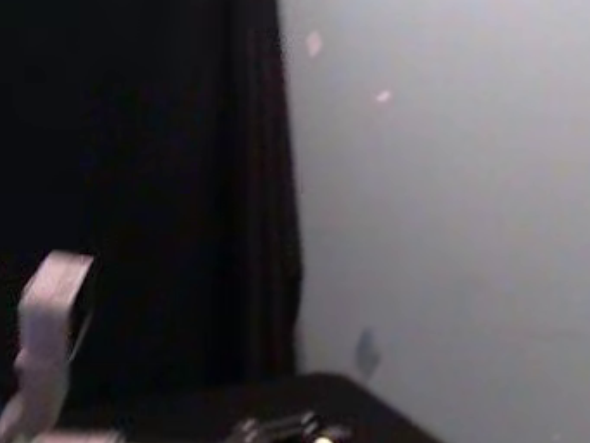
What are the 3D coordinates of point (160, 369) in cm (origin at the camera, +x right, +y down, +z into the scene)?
(-20.8, 22.9, 103.9)

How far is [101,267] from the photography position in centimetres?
98.6

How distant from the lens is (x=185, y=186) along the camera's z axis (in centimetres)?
103.1

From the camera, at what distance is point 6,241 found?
0.93m

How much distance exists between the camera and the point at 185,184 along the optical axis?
103.0cm

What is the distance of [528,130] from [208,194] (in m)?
0.57

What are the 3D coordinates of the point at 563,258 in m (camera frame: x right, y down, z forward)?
(0.219, 0.031, 0.554)

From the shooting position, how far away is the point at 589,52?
0.51 metres

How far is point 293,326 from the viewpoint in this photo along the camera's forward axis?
1.09 m

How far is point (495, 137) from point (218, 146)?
20.46 inches

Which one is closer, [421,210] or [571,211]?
[571,211]

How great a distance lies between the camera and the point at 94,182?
971 mm

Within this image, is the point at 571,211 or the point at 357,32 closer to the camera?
the point at 571,211

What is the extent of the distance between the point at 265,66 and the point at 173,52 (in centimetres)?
13.5

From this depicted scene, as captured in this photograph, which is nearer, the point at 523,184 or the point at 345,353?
the point at 523,184

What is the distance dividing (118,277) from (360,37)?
19.00 inches

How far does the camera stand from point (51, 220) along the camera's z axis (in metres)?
0.95

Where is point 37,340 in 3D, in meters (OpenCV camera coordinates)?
(-0.126, 0.058, 0.329)

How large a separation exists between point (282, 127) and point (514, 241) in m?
0.51

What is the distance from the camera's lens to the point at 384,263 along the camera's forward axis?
0.82 meters

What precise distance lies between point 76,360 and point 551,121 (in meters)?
0.73

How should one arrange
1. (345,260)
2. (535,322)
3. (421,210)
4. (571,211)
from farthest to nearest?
(345,260)
(421,210)
(535,322)
(571,211)

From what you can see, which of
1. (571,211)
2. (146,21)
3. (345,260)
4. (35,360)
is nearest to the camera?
(35,360)
